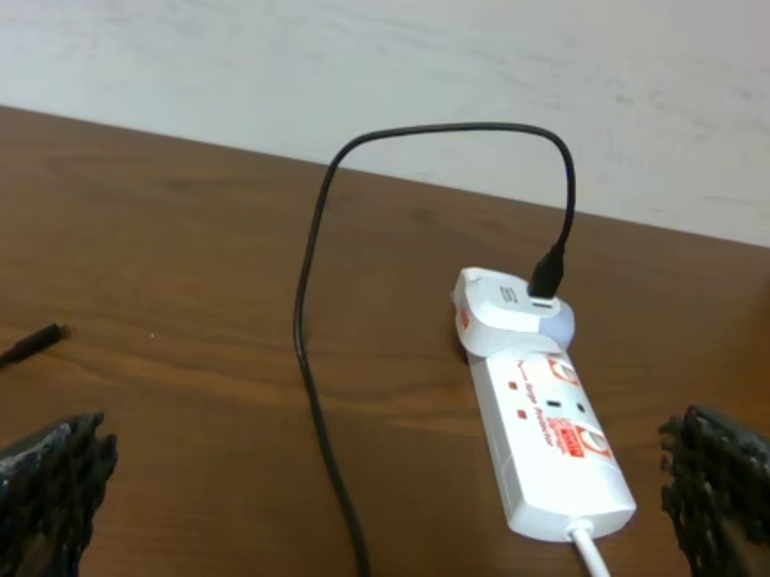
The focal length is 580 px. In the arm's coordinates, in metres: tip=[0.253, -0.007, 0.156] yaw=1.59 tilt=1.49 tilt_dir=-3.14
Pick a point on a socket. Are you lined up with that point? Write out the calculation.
Socket: pixel (548, 417)
Spot straight below the gripper: below the picture
Offset right in the picture ≈ 0.123 m
Offset up in the picture ≈ 0.172 m
Picture right, in the arm's axes = (cos(yaw), sin(yaw)) = (cos(1.59), sin(1.59)) = (-0.019, 1.000)
Picture up, in the arm's axes = (-sin(yaw), cos(yaw)) = (-1.000, -0.019)
Move = offset right × picture right + offset up × picture up = 0.123 × (-0.019, 1.000) + 0.172 × (-1.000, -0.019) = (-0.174, 0.120) m
Target = tip + move = (0.253, -0.007) + (-0.174, 0.120) = (0.079, 0.113) m
Length of the move = √((-0.174)² + 0.120²) = 0.211 m
Lined up (within 0.02 m)? 0.211 ≥ 0.02, so no
